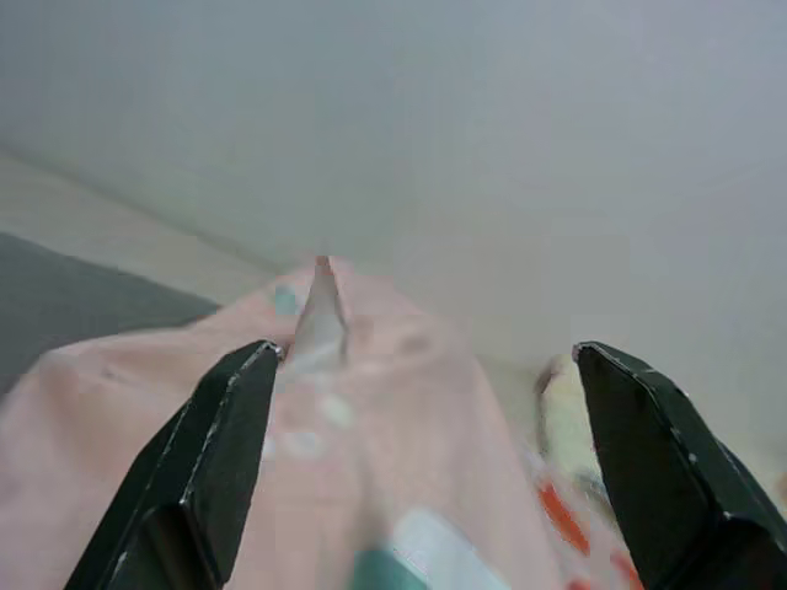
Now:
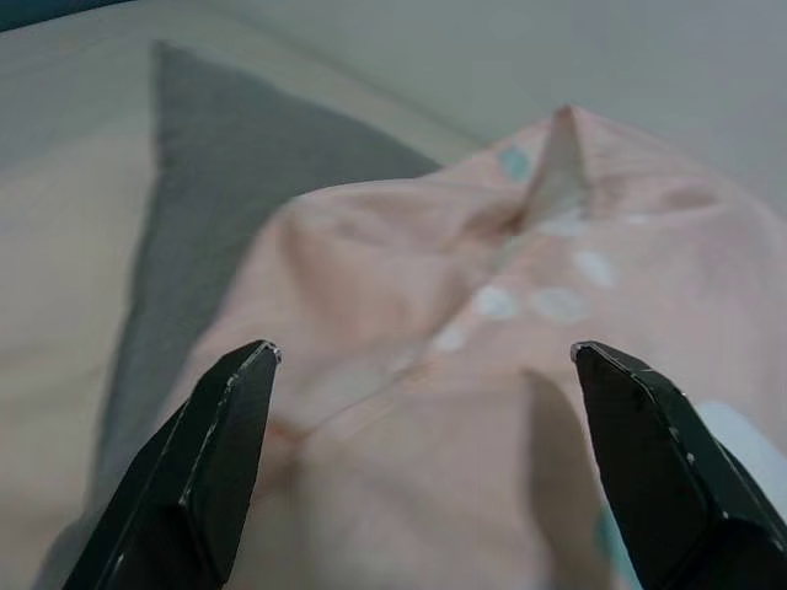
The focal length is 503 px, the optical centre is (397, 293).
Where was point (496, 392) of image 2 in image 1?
hidden
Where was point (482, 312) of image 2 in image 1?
hidden
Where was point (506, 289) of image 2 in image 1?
hidden
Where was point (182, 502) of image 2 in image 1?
on the gripper
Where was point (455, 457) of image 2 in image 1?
hidden
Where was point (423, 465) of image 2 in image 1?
hidden
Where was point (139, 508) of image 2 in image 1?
on the gripper
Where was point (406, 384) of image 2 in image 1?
hidden
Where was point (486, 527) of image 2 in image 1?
hidden
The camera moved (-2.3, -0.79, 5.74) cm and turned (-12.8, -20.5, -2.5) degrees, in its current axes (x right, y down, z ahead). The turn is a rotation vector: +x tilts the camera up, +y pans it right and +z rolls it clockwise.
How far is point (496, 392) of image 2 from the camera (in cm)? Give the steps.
Same point in image 1: hidden, so can't triangulate
Depth ≈ 12.0 cm
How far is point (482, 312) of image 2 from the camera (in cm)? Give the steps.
Same point in image 1: hidden, so can't triangulate
Depth ≈ 13.6 cm
